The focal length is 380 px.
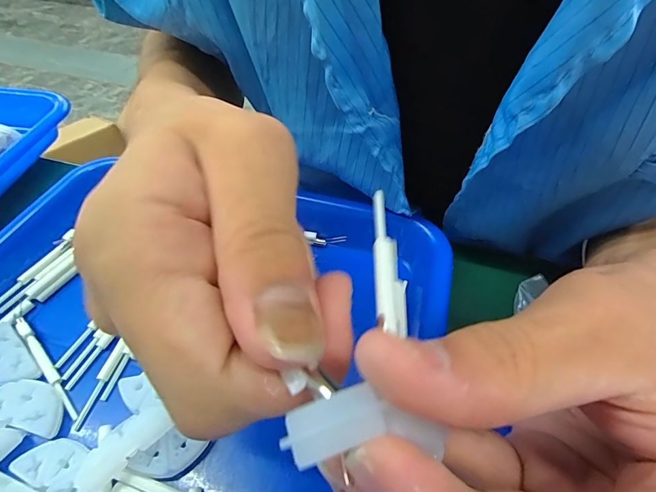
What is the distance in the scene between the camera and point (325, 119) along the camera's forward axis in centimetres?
20.6

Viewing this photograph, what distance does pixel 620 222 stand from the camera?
190mm

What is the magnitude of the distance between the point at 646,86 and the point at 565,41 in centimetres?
4.5

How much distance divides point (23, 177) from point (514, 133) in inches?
13.07

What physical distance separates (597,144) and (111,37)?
2304 millimetres

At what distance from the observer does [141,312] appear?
81mm

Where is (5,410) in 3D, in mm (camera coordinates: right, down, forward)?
(-145, 74, 182)

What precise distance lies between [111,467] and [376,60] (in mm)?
200

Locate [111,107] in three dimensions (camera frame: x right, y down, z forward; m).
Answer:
(-0.846, -0.547, 1.560)

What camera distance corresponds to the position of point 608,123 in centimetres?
15.0

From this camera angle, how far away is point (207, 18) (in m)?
0.20

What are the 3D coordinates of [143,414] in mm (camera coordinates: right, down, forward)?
(-81, 74, 174)

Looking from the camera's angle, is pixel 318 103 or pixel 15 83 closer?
pixel 318 103

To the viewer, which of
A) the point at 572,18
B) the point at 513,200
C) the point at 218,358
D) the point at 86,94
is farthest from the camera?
the point at 86,94

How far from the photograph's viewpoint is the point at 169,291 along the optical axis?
0.272 feet

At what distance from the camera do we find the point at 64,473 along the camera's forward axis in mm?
166

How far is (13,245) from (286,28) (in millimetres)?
193

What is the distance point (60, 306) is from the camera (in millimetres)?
228

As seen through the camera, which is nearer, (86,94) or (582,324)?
(582,324)

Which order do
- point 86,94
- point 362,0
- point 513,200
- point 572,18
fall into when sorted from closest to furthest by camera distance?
point 572,18
point 362,0
point 513,200
point 86,94

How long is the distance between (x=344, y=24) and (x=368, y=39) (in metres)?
0.01

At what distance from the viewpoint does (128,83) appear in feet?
5.64

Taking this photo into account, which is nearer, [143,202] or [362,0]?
[143,202]
